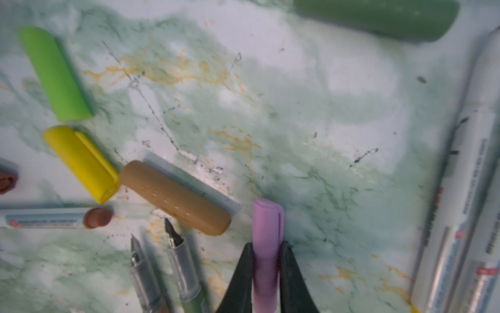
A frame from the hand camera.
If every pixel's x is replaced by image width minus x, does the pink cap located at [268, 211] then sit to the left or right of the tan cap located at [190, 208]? left
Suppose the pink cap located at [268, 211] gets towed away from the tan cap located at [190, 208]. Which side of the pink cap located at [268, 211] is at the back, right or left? left
